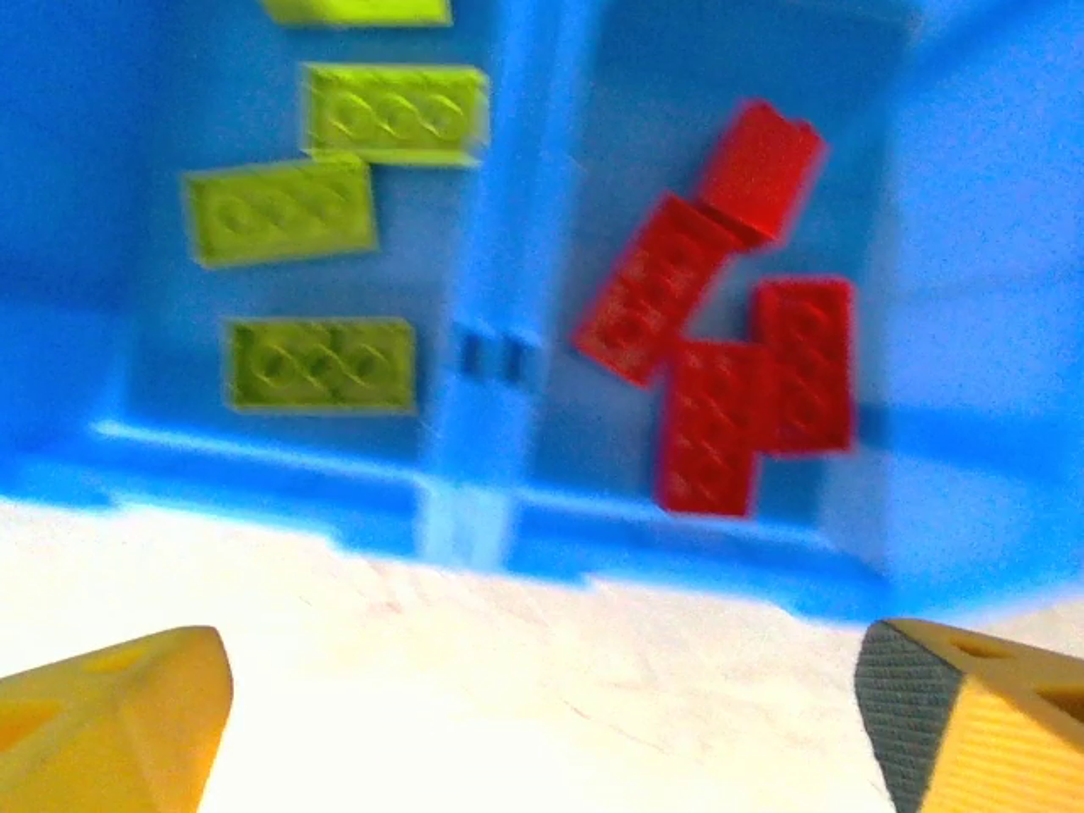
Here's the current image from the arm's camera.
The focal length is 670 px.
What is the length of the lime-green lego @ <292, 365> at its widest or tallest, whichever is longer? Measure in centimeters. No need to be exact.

7 cm.

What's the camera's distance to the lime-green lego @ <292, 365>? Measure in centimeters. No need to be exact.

24 cm.

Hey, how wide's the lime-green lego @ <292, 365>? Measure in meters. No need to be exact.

0.03 m.

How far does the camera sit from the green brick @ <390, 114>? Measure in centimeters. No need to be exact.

24 cm.

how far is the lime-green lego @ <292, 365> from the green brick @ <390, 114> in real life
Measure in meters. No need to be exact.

0.10 m.

